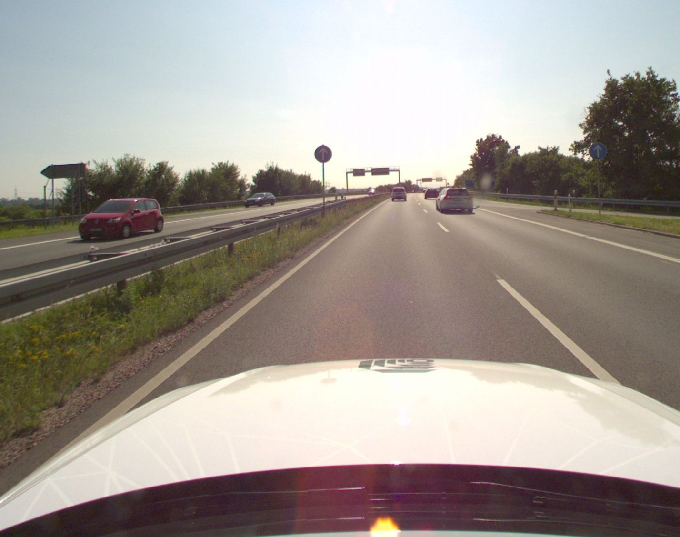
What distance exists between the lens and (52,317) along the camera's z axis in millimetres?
6121

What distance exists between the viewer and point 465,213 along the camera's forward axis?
2432cm

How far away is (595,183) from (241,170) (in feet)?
143

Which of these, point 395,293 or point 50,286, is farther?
point 395,293

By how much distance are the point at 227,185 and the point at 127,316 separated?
53839 mm

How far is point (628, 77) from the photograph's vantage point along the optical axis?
30871mm

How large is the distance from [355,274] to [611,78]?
3318cm

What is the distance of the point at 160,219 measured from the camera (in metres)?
20.4

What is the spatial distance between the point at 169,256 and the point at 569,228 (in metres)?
12.8

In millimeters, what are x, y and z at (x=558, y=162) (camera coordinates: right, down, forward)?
(20179, -9462, 39587)

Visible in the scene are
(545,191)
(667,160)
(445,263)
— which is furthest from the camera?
(545,191)

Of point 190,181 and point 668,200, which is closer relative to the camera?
point 668,200

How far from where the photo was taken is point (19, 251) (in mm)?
15332

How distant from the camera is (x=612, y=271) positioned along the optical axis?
25.1 ft

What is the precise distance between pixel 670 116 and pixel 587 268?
89.5 ft

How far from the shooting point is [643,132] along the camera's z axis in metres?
27.9

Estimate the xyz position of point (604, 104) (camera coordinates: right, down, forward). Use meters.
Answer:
(19.86, -11.94, 31.21)

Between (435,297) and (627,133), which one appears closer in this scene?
(435,297)

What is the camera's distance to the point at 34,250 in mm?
15577

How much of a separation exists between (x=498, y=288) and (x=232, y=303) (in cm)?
372

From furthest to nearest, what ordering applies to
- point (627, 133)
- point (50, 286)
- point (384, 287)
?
point (627, 133), point (384, 287), point (50, 286)

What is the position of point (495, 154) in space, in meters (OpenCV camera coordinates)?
(19.56, -13.89, 54.47)

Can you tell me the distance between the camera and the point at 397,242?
12.6 m
